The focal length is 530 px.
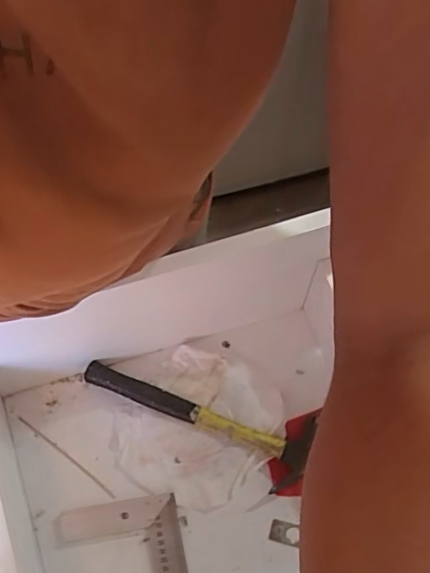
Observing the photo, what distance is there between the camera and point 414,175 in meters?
0.207

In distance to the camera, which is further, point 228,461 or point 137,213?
point 228,461

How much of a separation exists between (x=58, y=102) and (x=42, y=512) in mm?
484

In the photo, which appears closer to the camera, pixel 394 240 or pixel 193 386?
pixel 394 240

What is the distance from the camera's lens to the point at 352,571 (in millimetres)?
215

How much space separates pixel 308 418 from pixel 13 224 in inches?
17.39

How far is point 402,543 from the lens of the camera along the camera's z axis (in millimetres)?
208

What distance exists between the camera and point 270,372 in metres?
0.678

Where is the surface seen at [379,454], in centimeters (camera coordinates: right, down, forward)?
(7.4, 7.6, 22.9)

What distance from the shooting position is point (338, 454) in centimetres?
24.6

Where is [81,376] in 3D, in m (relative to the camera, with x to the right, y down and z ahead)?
(-0.172, 0.118, 0.658)

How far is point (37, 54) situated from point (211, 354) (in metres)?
0.484

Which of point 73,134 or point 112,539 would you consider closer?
point 73,134

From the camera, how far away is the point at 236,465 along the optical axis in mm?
602

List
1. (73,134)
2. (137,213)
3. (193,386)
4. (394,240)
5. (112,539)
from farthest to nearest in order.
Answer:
(193,386), (112,539), (137,213), (73,134), (394,240)

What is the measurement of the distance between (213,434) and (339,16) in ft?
1.567

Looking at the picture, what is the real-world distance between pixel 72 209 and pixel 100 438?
40.0cm

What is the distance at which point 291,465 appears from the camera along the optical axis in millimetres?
590

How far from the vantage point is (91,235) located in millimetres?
319

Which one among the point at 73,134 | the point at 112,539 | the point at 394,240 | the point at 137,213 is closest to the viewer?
the point at 394,240

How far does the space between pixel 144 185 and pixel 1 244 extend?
3.20 inches

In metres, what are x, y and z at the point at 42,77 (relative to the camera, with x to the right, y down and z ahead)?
(-0.072, -0.079, 0.245)

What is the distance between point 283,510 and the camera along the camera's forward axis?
587mm
